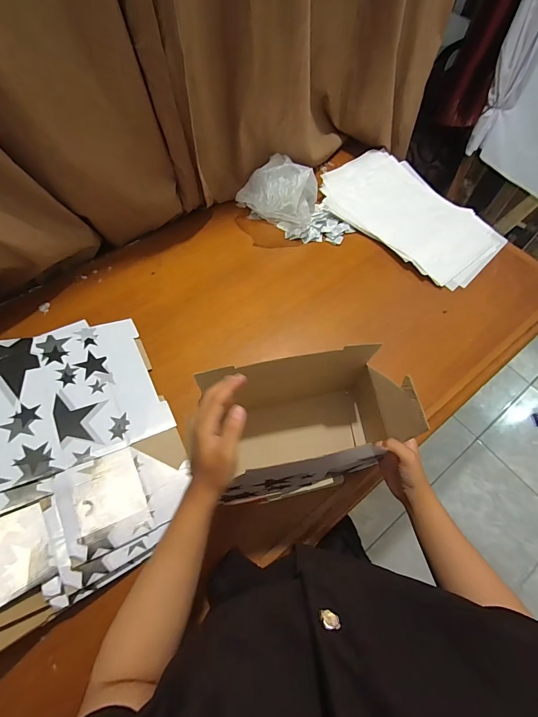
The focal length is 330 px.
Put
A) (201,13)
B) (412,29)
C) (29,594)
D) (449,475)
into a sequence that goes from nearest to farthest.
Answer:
(29,594), (201,13), (412,29), (449,475)

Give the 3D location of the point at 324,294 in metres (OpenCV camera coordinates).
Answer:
(0.125, -0.144, 0.746)

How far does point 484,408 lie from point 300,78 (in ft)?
4.431

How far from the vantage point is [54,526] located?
19.30 inches

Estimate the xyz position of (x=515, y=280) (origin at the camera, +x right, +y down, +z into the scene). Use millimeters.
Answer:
(578, -183, 777)

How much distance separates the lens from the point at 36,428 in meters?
0.549

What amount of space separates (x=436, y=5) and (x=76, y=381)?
3.531 feet

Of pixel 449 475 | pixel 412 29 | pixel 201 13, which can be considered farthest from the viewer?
pixel 449 475

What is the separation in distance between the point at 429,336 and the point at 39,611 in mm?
816

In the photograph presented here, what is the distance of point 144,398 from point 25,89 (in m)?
0.496

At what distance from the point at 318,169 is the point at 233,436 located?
889mm

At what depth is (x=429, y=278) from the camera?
2.511 feet

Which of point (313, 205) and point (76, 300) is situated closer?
point (76, 300)

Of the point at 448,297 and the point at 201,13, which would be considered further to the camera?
the point at 448,297

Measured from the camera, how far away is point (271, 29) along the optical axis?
1.921ft

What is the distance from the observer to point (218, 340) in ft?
2.328

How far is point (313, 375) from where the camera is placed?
668 millimetres

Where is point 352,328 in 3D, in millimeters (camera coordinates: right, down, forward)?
(183, -65, 726)

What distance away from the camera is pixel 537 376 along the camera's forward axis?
1486 millimetres

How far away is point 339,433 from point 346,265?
401mm

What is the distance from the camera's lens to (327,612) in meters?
0.232

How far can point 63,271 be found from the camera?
792 millimetres
